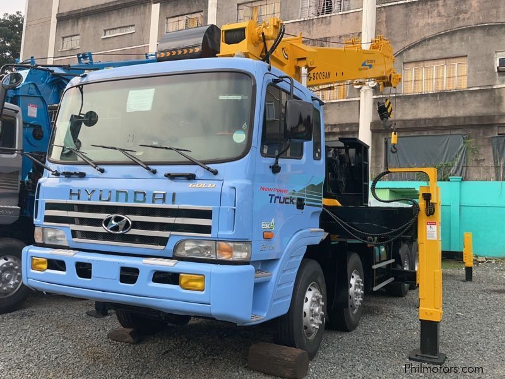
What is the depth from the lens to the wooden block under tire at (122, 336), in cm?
478.5
